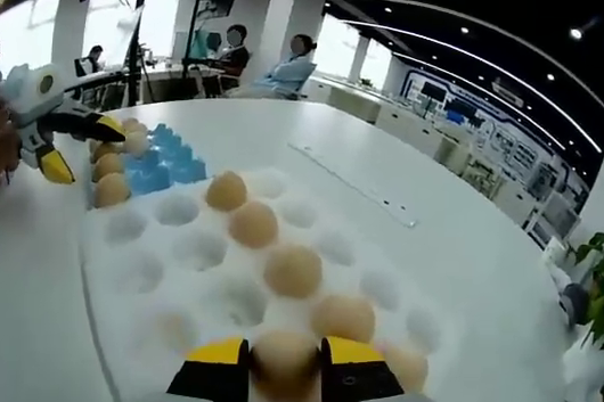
Query: How wide is the brown egg at x=294, y=275, so I know how far to open the claw? Answer in a sentence.
Result: I'd put it at 4.1 cm.
Query: What's the distance from my viewpoint to the brown egg at x=294, y=275? Tell me briefly.
Result: Estimated at 15.9 cm.
